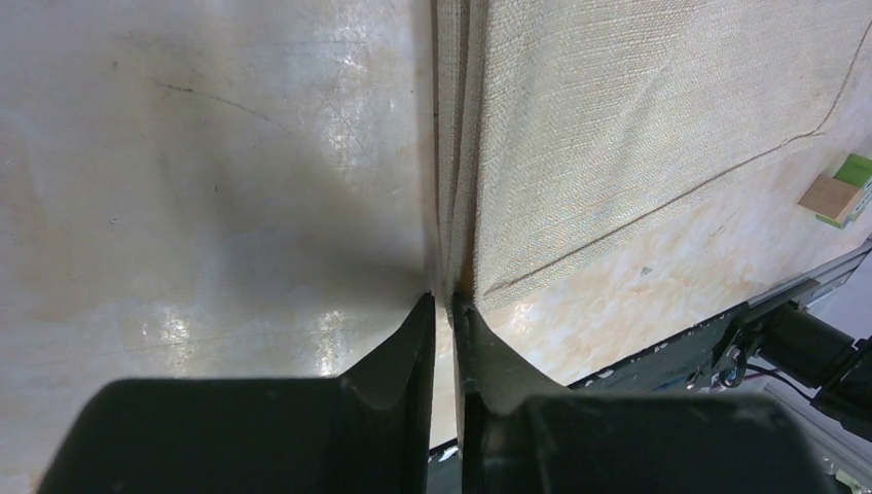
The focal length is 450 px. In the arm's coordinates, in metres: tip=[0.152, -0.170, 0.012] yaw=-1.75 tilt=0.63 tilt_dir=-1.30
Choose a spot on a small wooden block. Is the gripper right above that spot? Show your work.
Small wooden block: pixel (831, 198)
Where the gripper would land: (443, 304)
Offset right in the picture ≈ 0.324 m
Offset up in the picture ≈ -0.049 m, ignoring height (the point only appears above the landing spot because of the viewpoint)
Picture right, in the arm's axes = (cos(yaw), sin(yaw)) = (cos(-1.75), sin(-1.75)) = (-0.178, -0.984)
Picture up, in the arm's axes = (-sin(yaw), cos(yaw)) = (0.984, -0.178)
Move = offset right × picture right + offset up × picture up = 0.324 × (-0.178, -0.984) + (-0.049) × (0.984, -0.178) = (-0.106, -0.310) m
New position = tip + move = (0.152, -0.170) + (-0.106, -0.310) = (0.046, -0.480) m
Length of the move = √((-0.106)² + (-0.310)²) = 0.328 m
Lined up (within 0.02 m)? 0.328 ≥ 0.02, so no
